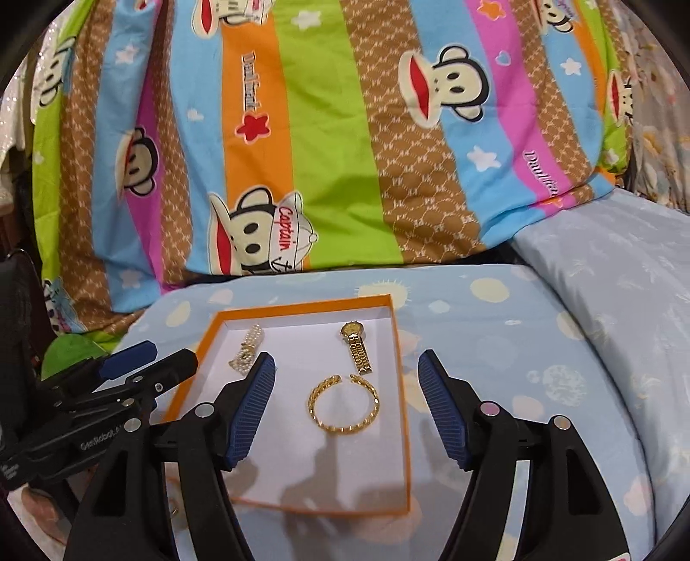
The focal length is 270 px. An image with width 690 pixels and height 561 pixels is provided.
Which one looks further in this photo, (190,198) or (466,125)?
(190,198)

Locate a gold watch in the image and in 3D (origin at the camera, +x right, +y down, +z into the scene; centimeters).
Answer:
(356, 347), at (1.0, 5.5, 25.6)

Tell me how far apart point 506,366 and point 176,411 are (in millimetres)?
312

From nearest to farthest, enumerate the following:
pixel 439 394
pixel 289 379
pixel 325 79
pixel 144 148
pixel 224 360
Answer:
pixel 439 394 → pixel 289 379 → pixel 224 360 → pixel 325 79 → pixel 144 148

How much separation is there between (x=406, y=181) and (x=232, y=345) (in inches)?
14.24

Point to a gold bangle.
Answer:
(344, 404)

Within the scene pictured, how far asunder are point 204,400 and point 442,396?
9.46 inches

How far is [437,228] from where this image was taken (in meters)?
0.38

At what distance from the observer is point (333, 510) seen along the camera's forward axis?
0.455ft

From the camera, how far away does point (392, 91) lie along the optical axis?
0.40 meters

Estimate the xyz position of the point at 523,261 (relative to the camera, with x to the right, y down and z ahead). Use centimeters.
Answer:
(27.3, -4.5, 34.7)

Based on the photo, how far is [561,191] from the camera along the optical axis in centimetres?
36.3

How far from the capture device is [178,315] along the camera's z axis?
0.36 m

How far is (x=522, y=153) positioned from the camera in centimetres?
39.9

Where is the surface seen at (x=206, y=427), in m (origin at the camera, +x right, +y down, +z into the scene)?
(-0.042, 0.041, 0.064)

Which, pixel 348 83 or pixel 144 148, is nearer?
pixel 348 83

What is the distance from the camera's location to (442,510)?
4.91 inches

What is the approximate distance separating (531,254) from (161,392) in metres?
0.43

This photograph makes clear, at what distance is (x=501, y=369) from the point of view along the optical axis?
20.8cm
